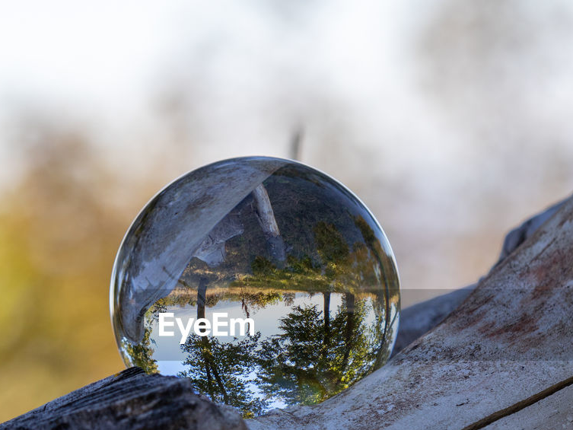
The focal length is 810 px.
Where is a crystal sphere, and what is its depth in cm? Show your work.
Pixel: (256, 285)
Endpoints: (113, 272), (397, 299)
Apparent span = √((397 − 113)² + (299 − 272)²) = 285 px
Real span ≈ 8.0 cm
Depth = focal length × real span ÷ apparent span = 810 × 8.0 ÷ 285 = 22.7 cm
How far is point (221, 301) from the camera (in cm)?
21.8
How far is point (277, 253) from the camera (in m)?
0.221
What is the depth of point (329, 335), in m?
0.225
